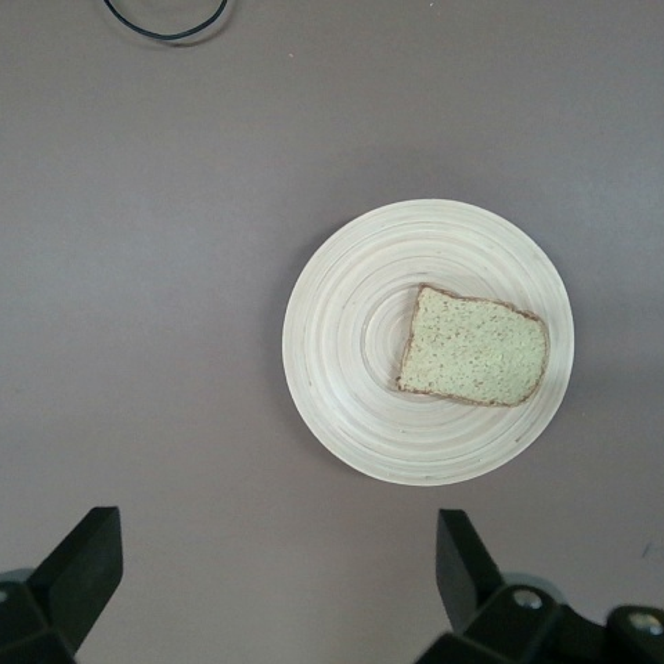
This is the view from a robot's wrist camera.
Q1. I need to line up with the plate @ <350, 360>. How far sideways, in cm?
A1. 5 cm to the right

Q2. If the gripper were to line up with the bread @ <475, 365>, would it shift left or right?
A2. right

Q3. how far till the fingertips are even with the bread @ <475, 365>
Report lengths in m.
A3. about 0.40 m

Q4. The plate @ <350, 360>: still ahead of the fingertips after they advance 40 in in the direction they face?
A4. no

